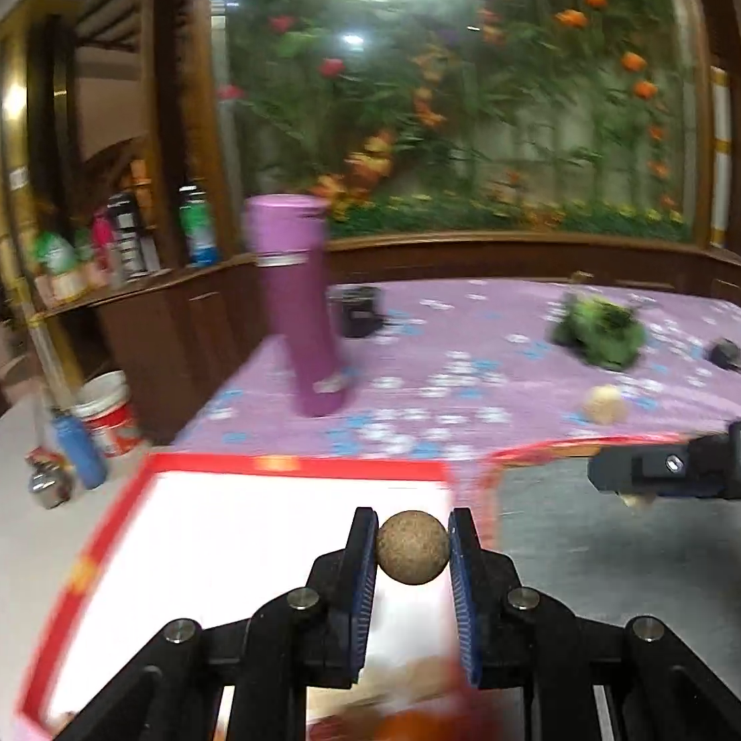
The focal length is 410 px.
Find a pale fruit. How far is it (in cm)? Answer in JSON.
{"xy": [605, 402], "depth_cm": 36.0}
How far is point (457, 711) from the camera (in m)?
0.17
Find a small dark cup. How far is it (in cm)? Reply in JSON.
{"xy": [358, 310], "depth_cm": 55.7}
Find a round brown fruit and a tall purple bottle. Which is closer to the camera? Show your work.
Round brown fruit: at (413, 548), depth: about 11.0 cm
Tall purple bottle: at (300, 307), depth: about 36.0 cm
Depths: 11.0 < 36.0
Closer to the camera: round brown fruit
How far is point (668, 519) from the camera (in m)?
0.26
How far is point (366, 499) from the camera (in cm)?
30.6
